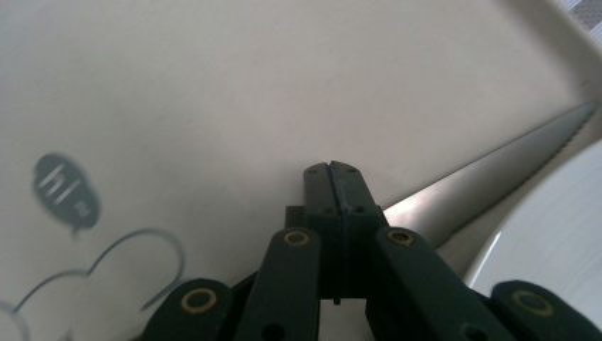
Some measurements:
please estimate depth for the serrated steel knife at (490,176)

115 mm, roughly.

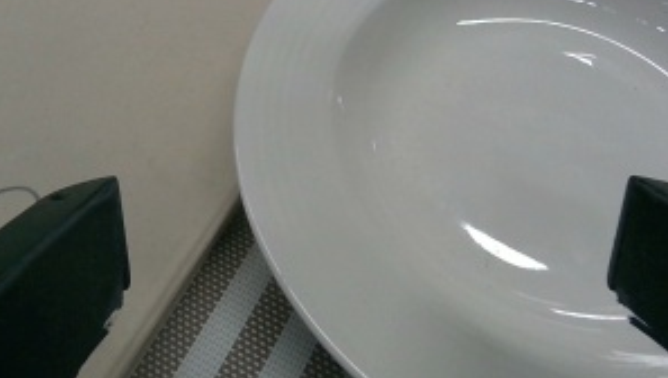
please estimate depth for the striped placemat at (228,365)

148 mm, roughly.

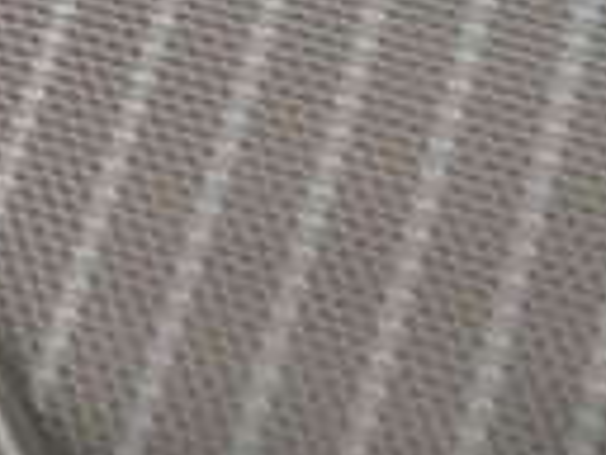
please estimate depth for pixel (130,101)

132 mm, roughly.

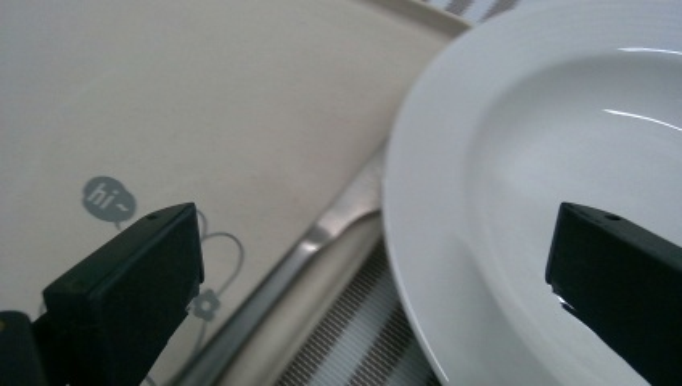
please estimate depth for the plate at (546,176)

151 mm, roughly.

